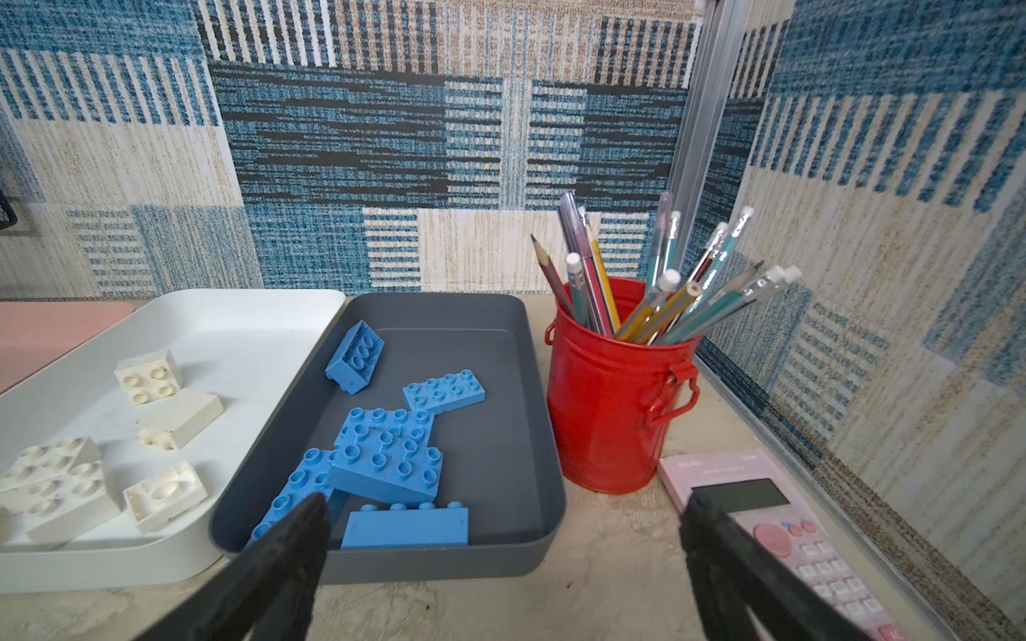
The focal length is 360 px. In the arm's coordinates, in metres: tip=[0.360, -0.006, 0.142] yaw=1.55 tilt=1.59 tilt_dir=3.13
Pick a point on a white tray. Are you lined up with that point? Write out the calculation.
White tray: at (240, 337)
Where the gripper would land if lowered straight down: below the picture
Gap right in the picture ~ -0.279 m
Gap up in the picture ~ 0.277 m
Picture right, in the arm's axes = (cos(yaw), sin(yaw)) = (cos(1.55), sin(1.55)) = (0.021, 1.000)
Picture up, in the arm's axes = (-sin(yaw), cos(yaw)) = (-1.000, 0.021)
Move = gap right * picture right + gap up * picture up = -0.279 * (0.021, 1.000) + 0.277 * (-1.000, 0.021) = (-0.283, -0.273) m
Goal = tip + move = (0.360, -0.006) + (-0.283, -0.273) = (0.077, -0.279) m
Length of the move = sqrt((-0.283)**2 + (-0.273)**2) = 0.393 m
Lined up (within 0.02 m)? 0.393 >= 0.02, so no
